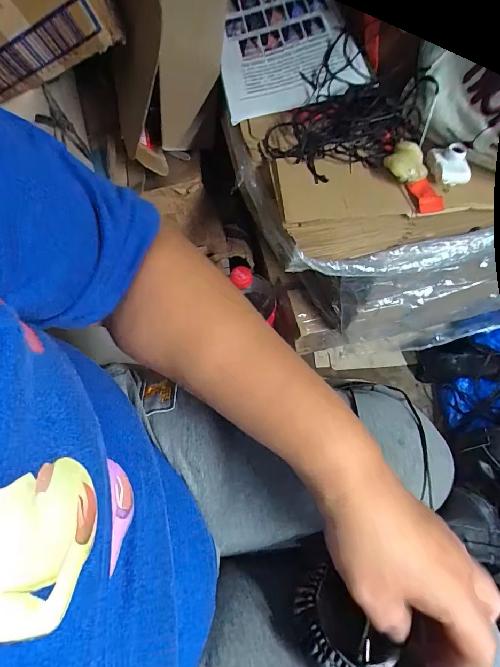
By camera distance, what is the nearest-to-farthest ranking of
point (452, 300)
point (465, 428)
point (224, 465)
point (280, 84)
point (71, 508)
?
point (71, 508) → point (224, 465) → point (280, 84) → point (452, 300) → point (465, 428)

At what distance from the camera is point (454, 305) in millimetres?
523

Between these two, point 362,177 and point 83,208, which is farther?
point 362,177

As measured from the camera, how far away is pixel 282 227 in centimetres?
36.1

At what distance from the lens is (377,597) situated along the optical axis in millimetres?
188

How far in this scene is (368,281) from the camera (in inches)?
15.24

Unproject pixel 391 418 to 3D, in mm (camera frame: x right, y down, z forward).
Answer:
(119, 71, 301)

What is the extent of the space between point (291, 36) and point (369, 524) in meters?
0.510

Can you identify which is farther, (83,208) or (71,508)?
(83,208)

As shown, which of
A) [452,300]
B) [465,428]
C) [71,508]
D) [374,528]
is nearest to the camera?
[71,508]

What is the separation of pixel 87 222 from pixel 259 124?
28.1cm

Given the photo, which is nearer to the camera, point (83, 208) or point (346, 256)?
point (83, 208)

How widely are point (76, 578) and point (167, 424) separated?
16.8 cm

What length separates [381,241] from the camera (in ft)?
1.223

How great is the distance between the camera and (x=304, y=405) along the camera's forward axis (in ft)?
0.665

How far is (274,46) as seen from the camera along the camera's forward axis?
41.8 centimetres

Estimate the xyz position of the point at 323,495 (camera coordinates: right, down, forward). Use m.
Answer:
(0.040, 0.088, 0.195)

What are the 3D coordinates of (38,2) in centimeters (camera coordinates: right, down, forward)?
(-19.2, -30.0, 32.5)

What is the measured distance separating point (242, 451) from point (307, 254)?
207mm

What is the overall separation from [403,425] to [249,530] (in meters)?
0.150

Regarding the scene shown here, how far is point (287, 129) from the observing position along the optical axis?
38.7cm

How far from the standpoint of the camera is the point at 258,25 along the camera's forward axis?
17.27 inches

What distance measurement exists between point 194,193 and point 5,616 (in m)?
0.472
